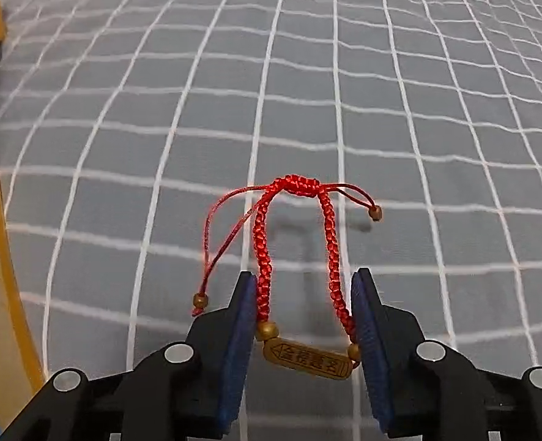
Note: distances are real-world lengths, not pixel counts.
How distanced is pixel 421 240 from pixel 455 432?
145 mm

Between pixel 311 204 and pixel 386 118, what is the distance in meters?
0.09

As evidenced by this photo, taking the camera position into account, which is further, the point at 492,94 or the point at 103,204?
the point at 492,94

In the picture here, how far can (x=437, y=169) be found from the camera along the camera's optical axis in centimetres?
21.1

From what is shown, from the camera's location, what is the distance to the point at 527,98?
0.26 metres

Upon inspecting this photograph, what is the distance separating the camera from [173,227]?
0.18m

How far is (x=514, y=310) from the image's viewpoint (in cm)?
16.6

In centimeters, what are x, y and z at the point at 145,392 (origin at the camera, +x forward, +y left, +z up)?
(6.5, 2.5, -3.4)

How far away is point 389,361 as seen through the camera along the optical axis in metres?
0.07

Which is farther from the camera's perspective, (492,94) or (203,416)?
(492,94)

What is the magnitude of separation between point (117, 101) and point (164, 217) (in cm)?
9.7

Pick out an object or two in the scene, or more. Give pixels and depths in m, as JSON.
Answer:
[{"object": "grey bed", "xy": [306, 37], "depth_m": 0.270}, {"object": "brass tag", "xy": [308, 358], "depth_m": 0.115}, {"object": "grey checked bedspread", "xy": [306, 68], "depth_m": 0.249}]

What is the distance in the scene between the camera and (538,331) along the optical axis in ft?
0.52

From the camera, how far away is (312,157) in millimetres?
210

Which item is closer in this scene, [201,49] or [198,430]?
[198,430]

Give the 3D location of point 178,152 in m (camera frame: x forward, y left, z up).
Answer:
(0.206, 0.052, 0.037)

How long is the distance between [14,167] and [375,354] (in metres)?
0.23

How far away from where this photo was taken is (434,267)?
178 millimetres
